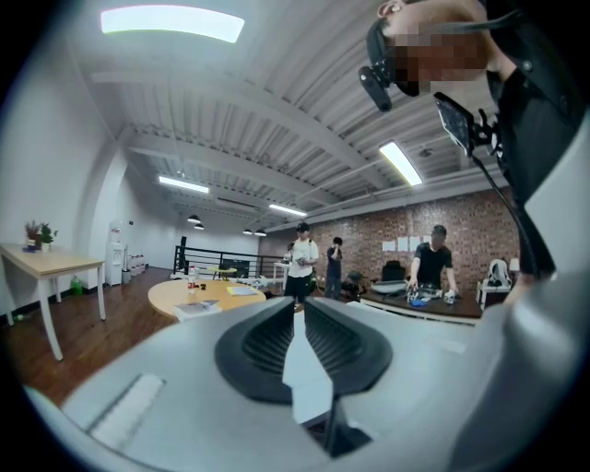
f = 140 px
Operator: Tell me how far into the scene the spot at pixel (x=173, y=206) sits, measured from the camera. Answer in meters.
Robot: Approx. 4.01 m
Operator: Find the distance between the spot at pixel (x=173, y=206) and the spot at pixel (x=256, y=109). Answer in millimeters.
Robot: Approx. 4861 mm
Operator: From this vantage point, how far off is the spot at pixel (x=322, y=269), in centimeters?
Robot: Approx. 423 cm
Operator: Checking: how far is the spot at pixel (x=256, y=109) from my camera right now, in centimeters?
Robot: Approx. 119 cm
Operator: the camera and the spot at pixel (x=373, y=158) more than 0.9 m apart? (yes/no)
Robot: Yes
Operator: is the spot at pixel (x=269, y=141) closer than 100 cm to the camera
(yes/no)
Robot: No
